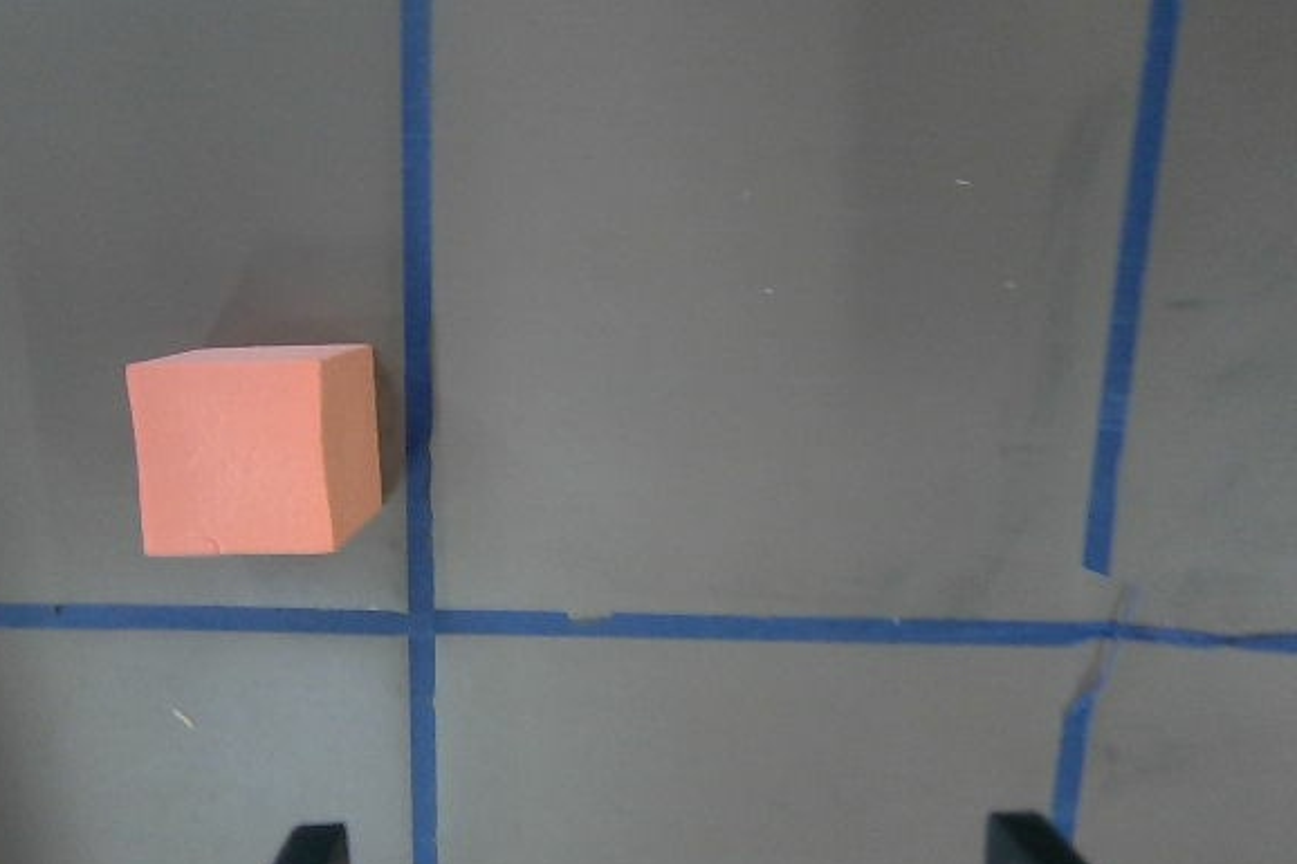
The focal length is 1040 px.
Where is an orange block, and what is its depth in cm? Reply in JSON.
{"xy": [256, 440], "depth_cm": 31.5}
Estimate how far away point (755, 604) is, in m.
0.382
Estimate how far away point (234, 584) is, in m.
0.390
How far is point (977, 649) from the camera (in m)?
0.382
